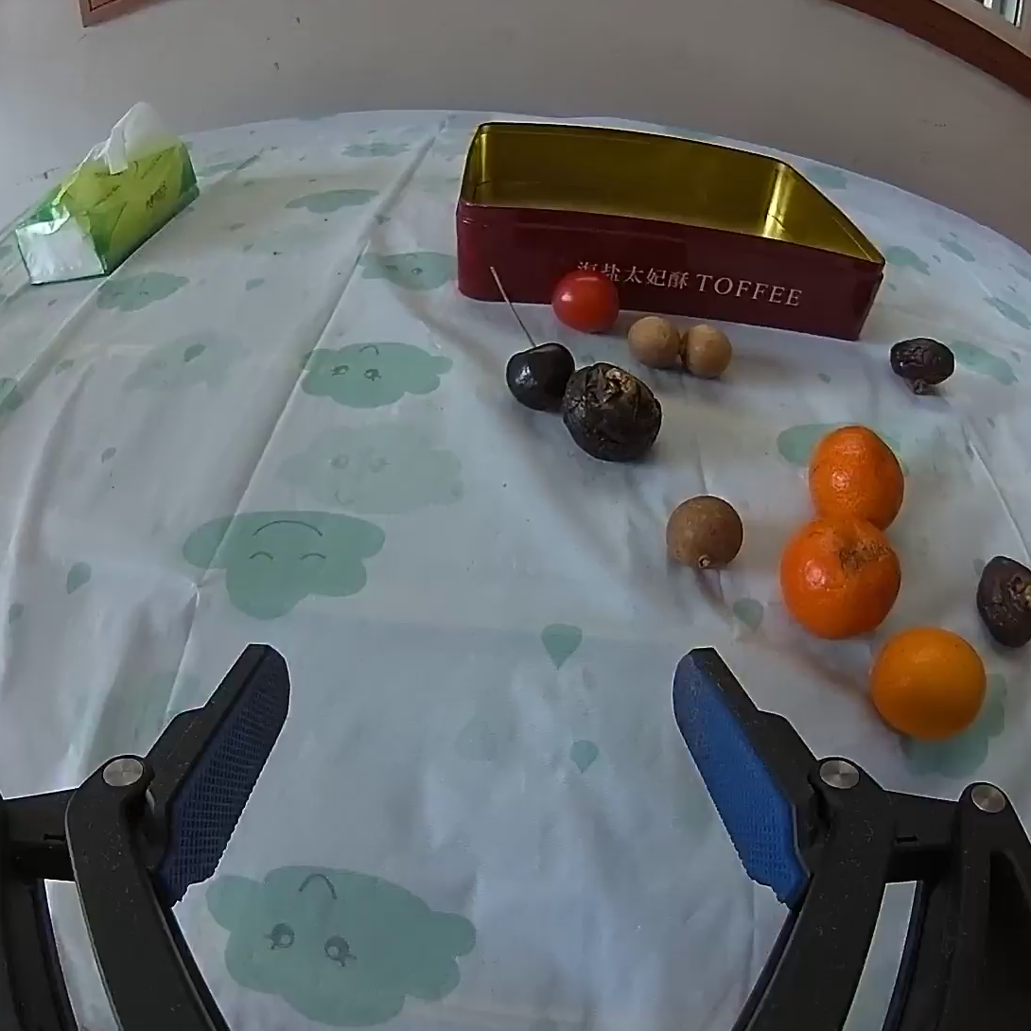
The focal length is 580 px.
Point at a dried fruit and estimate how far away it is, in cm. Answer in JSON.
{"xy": [609, 411], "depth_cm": 19.8}
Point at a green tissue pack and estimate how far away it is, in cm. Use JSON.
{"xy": [136, 181], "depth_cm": 33.3}
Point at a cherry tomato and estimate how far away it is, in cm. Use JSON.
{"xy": [583, 300], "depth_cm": 24.9}
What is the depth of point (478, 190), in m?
0.377
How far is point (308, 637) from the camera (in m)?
0.168
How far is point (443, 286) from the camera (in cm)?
29.3
